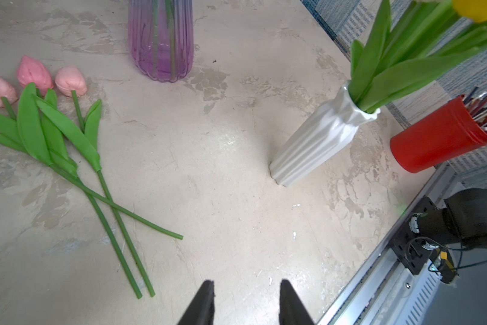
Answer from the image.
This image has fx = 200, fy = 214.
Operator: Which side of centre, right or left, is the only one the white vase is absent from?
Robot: Left.
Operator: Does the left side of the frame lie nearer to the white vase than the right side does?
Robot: No.
